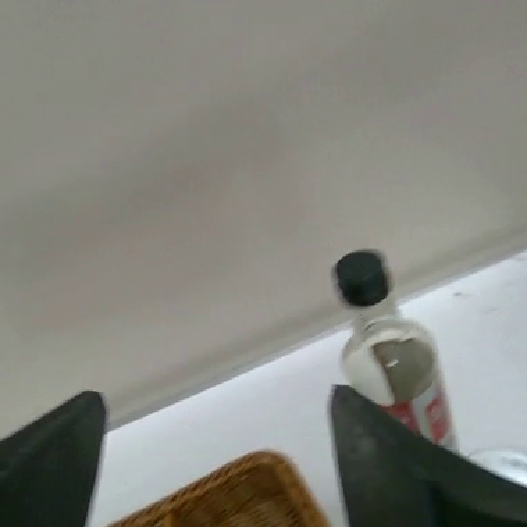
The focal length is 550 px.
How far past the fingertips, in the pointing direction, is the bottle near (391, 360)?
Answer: About 13.3 centimeters.
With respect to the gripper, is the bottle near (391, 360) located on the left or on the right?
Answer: Right.
